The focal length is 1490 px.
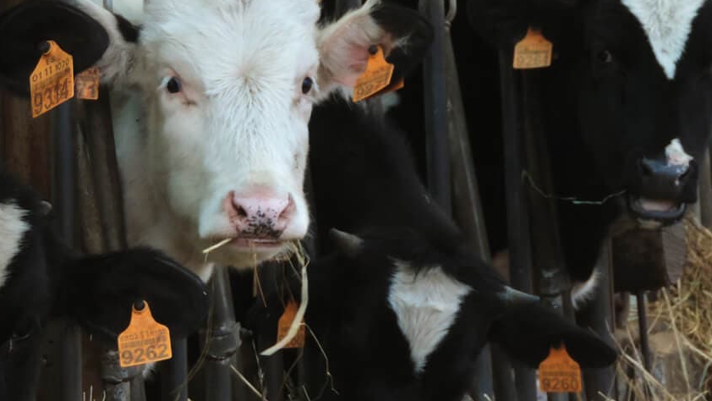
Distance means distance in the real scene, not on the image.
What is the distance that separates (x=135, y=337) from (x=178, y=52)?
31.7 inches

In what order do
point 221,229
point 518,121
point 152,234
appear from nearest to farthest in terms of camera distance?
point 221,229
point 152,234
point 518,121

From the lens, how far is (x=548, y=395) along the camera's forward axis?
475 cm

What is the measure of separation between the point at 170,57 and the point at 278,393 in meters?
0.97

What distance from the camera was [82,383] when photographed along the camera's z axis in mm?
3631

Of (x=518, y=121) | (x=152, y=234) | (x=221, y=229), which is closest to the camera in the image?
(x=221, y=229)

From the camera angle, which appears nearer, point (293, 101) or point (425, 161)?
point (293, 101)

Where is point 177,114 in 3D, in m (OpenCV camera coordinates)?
(-0.44, -0.21, 3.69)

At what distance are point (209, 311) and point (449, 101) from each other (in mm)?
1269

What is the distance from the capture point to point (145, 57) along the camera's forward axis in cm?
378

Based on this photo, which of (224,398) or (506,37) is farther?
(506,37)

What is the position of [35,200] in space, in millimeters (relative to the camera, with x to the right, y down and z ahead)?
(-695, -1, 3255)

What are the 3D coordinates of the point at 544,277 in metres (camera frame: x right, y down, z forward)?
(0.61, 0.25, 4.85)

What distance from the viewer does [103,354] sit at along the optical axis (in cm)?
355

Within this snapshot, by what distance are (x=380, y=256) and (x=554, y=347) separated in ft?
1.83

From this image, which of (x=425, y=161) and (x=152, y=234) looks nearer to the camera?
(x=152, y=234)

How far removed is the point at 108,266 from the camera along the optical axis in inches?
127

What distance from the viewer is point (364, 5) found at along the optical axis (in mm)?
4154

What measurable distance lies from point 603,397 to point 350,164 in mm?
1208

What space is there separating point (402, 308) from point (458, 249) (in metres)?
0.28

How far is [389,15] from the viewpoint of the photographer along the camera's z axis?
4.01 m

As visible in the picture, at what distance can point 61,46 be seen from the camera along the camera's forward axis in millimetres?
3224

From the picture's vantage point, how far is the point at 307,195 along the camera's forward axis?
4.26 meters
